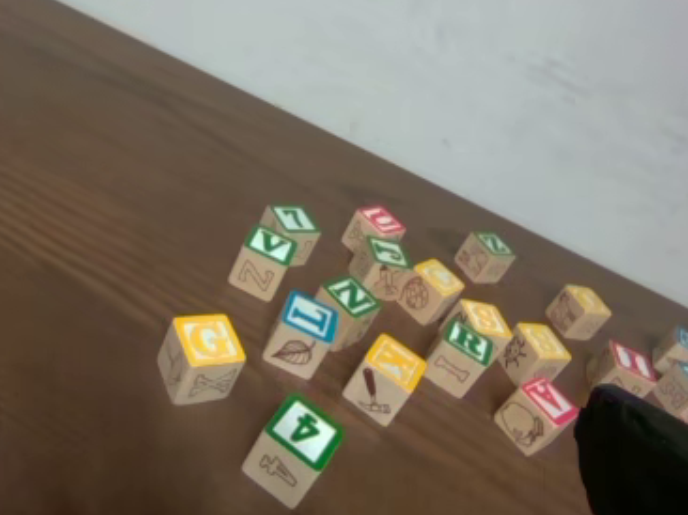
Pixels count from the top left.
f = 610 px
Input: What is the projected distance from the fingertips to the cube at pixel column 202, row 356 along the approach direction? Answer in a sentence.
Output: The approach depth from the fingertips to the cube at pixel column 202, row 356 is about 15.3 centimetres.
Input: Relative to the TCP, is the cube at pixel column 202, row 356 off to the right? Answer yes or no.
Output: no
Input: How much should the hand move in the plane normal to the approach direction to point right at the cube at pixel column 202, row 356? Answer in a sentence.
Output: The sideways and vertical offset from the gripper's axis to the cube at pixel column 202, row 356 is 3.5 centimetres left and 11.5 centimetres down.
